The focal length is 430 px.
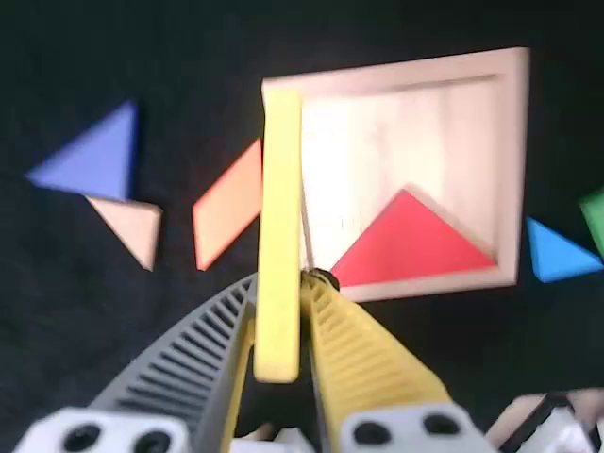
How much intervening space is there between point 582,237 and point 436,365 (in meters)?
0.109

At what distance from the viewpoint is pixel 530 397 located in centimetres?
27.2

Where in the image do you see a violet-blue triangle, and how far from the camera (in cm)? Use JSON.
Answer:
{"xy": [90, 160], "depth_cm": 20.9}

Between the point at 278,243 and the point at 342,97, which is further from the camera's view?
the point at 342,97

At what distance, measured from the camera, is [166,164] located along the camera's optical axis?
219 mm

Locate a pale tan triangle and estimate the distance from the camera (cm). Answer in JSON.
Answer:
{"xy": [130, 229], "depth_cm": 22.1}

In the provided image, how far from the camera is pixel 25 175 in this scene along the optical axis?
220mm

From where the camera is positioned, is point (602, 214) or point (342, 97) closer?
point (342, 97)

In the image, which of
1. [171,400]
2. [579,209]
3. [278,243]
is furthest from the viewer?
[579,209]

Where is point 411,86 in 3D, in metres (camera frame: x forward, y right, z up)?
(0.206, 0.057, 0.064)

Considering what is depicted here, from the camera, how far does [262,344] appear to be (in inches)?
3.91

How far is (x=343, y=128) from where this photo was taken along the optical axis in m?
0.212

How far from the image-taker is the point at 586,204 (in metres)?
0.227

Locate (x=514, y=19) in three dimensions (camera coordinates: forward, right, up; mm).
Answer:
(200, 104, 94)

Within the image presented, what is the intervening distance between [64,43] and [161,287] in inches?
5.14

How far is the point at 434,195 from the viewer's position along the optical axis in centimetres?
22.3

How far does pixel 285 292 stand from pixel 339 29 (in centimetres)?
14.8

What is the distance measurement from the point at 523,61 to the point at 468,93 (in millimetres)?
29

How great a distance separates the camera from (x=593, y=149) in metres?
0.218
